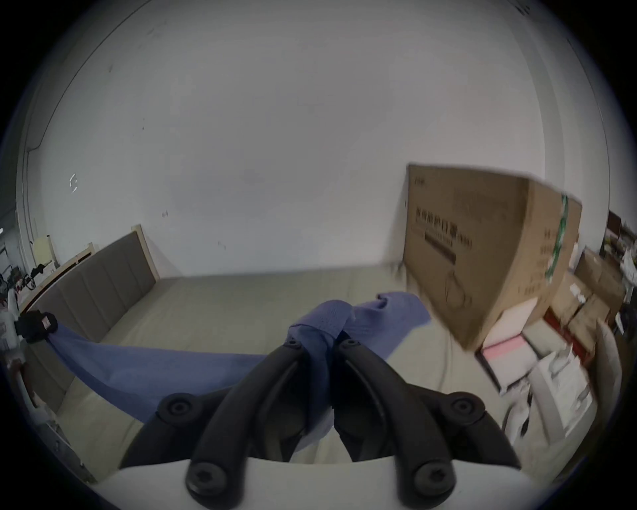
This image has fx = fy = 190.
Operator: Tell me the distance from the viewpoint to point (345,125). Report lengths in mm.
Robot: Approximately 654 millimeters.
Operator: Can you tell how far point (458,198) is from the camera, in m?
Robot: Estimated at 0.432 meters.
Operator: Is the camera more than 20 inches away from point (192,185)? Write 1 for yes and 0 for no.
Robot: 1
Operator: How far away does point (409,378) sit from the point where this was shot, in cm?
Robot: Looks like 36.1 centimeters.
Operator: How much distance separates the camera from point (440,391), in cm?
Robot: It's 30.8 centimeters away.
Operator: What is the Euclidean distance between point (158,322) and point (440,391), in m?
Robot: Roughly 1.003 meters.
